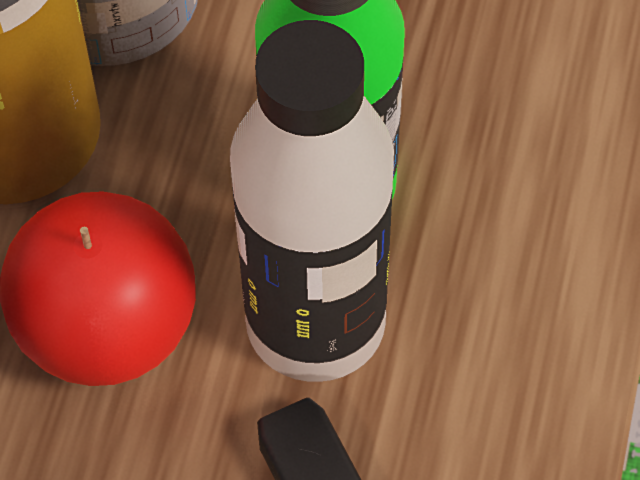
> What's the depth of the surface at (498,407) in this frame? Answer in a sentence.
Its depth is about 633 millimetres.
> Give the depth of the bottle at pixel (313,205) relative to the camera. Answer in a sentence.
I'd say 538 millimetres.
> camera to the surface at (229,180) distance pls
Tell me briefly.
Roughly 677 millimetres from the viewpoint.
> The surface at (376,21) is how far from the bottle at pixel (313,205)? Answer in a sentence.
My estimate is 71 millimetres.
